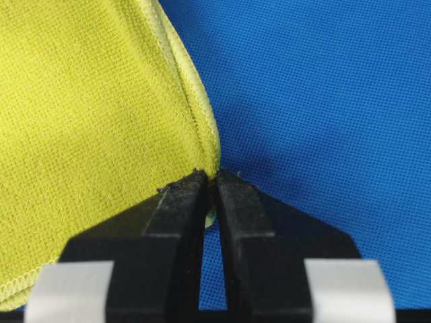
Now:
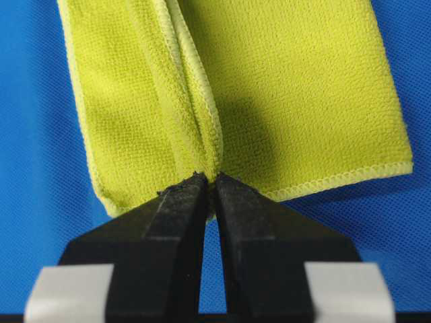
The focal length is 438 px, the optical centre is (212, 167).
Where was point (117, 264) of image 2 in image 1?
on the gripper
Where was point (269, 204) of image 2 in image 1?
on the gripper
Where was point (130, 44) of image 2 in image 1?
out of view
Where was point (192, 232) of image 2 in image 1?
on the gripper
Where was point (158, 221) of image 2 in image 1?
on the gripper
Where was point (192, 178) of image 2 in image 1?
moved
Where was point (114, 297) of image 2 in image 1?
on the gripper
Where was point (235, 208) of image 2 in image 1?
on the gripper
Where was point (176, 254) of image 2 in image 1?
on the gripper
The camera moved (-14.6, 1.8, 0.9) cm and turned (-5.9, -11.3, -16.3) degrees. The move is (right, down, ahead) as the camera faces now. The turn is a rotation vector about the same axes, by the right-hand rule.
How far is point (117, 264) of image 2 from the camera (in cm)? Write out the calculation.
Same point in image 1: it moves with the camera, so can't triangulate
Depth by eye ~ 7.9 cm
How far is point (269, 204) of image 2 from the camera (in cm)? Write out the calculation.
Same point in image 1: it moves with the camera, so can't triangulate
Depth by eye ~ 11.3 cm
